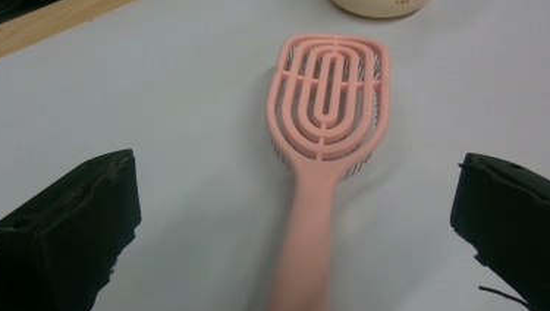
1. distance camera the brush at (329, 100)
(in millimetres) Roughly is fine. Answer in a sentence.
That's 204 mm.
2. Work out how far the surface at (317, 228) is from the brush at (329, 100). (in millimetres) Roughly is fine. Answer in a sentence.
It's about 85 mm.
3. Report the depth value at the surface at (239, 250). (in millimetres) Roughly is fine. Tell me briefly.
Around 182 mm.
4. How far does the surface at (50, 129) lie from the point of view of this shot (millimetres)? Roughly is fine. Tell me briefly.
233 mm or so.
